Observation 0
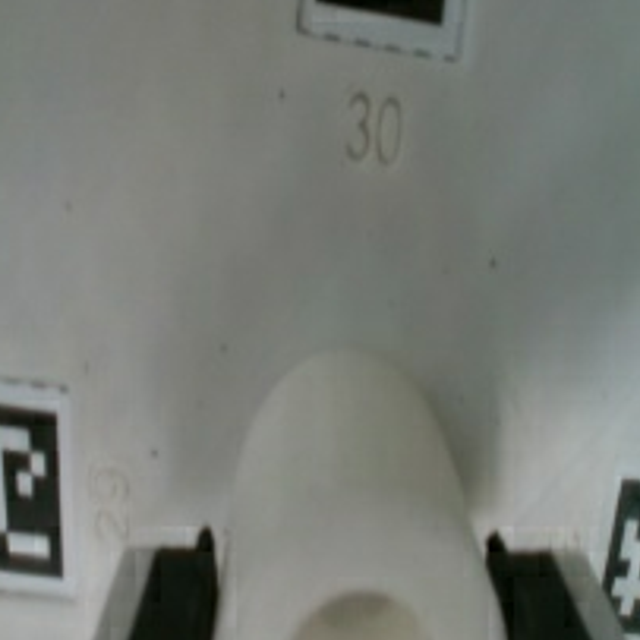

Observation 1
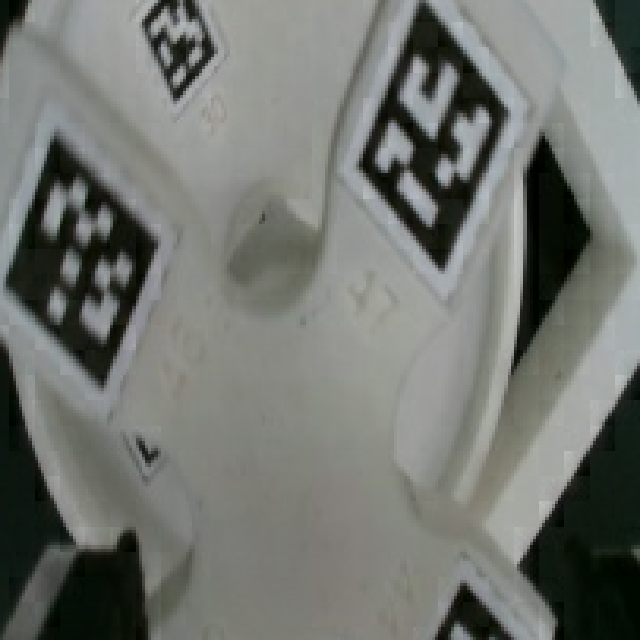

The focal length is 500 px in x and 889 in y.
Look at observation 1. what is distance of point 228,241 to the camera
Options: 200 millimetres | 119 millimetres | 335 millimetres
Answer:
200 millimetres
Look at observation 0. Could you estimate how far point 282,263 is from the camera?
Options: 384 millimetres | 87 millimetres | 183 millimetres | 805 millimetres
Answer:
87 millimetres
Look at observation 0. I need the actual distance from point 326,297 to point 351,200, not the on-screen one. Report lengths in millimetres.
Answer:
11 millimetres.
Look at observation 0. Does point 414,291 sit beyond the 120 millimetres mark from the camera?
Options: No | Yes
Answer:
No
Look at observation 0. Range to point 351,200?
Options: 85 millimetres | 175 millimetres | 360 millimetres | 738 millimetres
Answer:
85 millimetres
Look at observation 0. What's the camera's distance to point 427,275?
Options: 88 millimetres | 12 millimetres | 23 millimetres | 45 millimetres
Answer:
88 millimetres
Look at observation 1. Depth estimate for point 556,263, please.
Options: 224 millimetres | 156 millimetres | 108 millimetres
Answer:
224 millimetres
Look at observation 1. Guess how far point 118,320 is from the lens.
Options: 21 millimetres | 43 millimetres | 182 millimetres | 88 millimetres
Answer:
88 millimetres
